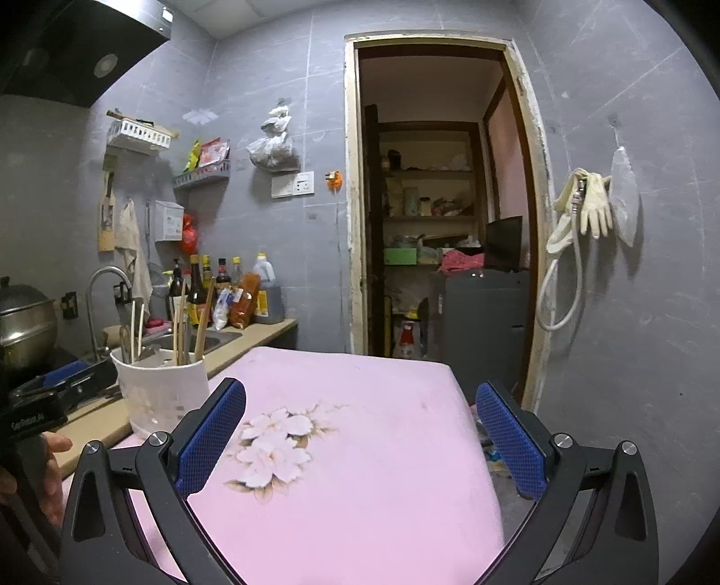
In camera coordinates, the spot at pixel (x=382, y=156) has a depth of 204.1cm.
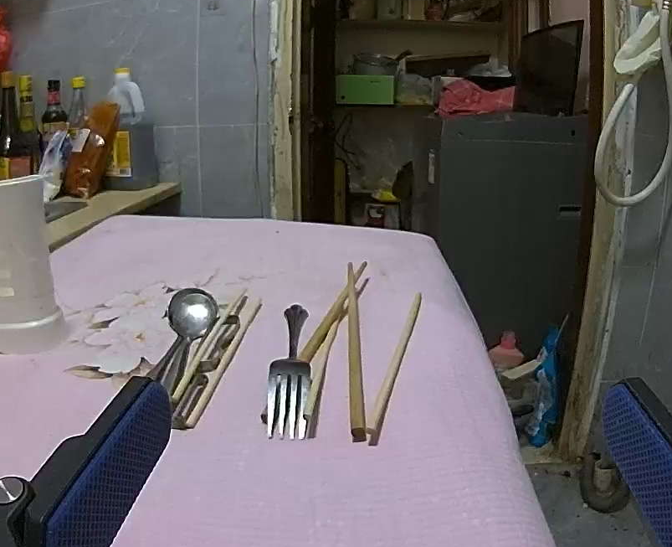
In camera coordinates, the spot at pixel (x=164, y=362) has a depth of 34.6cm.
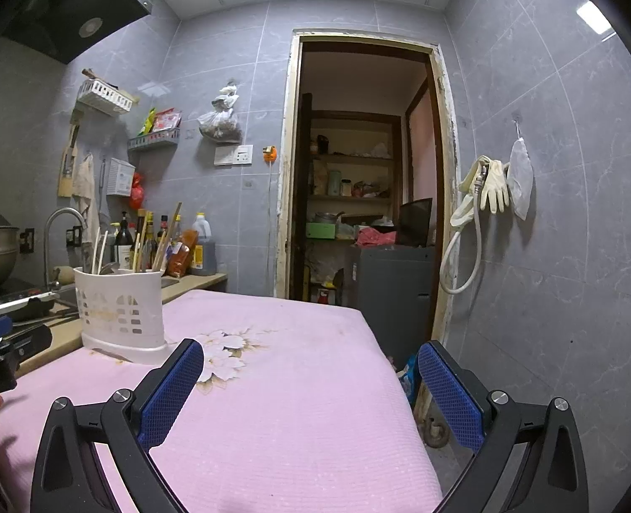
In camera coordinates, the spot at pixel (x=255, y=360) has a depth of 34.4cm.
